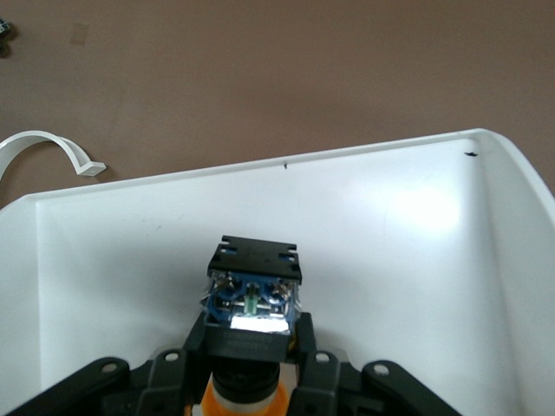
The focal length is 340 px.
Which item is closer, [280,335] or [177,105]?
[280,335]

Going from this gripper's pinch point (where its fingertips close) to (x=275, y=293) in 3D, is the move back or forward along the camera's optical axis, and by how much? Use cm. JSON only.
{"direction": "back", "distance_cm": 4.1}

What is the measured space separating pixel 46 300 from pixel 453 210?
25.1 cm

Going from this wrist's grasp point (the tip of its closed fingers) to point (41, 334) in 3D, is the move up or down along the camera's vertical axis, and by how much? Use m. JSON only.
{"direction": "down", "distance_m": 0.020}

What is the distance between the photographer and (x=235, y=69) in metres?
0.414

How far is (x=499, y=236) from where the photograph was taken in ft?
0.541

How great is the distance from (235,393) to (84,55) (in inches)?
19.48

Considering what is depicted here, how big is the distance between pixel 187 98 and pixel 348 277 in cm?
33.5

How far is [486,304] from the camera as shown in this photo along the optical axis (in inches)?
6.63

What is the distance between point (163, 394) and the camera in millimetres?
93

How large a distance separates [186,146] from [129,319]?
0.255m

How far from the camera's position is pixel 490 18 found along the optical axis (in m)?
0.368

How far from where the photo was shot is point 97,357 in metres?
0.212

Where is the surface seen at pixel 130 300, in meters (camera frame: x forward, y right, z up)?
(0.209, -0.094, -0.057)

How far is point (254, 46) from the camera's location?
41.2 centimetres

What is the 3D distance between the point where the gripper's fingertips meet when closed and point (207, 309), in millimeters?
49

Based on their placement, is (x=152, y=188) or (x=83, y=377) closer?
(x=83, y=377)

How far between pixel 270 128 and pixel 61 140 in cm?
27.0

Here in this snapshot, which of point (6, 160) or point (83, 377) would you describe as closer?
point (83, 377)

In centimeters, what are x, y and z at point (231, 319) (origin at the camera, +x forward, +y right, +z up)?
(12.3, -1.8, -4.0)

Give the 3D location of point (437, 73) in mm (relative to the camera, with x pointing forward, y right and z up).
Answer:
(373, 177, 153)

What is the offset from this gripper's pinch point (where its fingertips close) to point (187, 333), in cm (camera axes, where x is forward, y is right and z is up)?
(3.8, -4.5, -1.5)

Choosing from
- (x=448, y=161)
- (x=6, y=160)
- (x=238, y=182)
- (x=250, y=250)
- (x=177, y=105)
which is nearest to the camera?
(x=250, y=250)

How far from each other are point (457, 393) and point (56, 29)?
60.5 centimetres

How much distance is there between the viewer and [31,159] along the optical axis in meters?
0.453

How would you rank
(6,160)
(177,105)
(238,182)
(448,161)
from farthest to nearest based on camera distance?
(6,160) → (177,105) → (238,182) → (448,161)

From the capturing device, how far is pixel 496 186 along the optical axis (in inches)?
6.34
